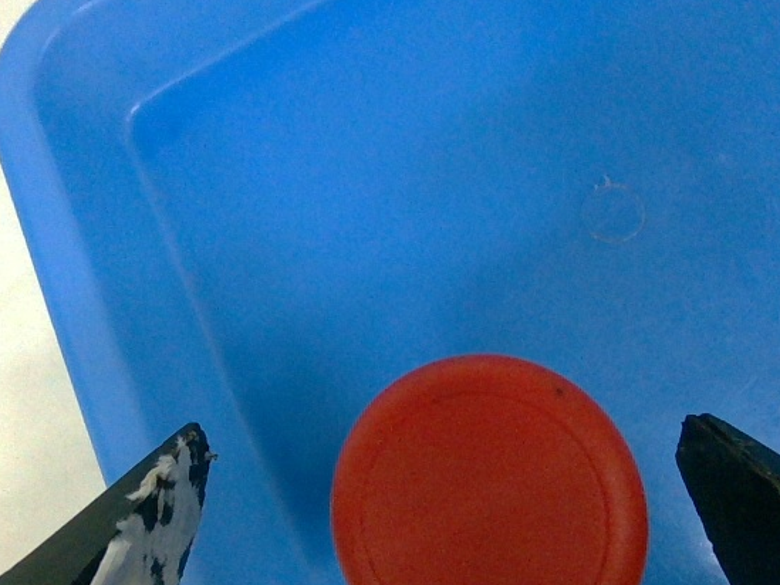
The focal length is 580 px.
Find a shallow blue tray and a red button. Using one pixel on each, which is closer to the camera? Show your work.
Shallow blue tray: pixel (304, 178), depth ≈ 16.6 cm
Red button: pixel (490, 507), depth ≈ 7.0 cm
Depths: 7.0 < 16.6
Answer: red button
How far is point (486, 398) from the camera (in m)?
0.07
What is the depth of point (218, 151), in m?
0.17
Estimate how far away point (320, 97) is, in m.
0.17
